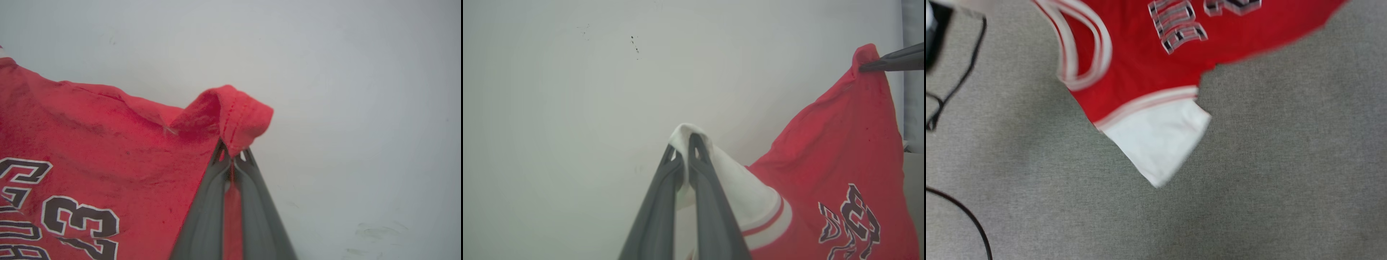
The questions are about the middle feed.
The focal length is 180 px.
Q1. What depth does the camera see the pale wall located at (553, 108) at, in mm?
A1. Around 357 mm.

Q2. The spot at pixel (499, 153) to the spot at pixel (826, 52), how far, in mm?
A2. I get 889 mm.

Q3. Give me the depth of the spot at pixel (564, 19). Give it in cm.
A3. Maybe 36.2 cm.

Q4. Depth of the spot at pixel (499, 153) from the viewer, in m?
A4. I'd say 0.335 m.

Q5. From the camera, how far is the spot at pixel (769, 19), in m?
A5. It's 0.478 m away.

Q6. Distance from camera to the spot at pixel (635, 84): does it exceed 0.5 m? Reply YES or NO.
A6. NO

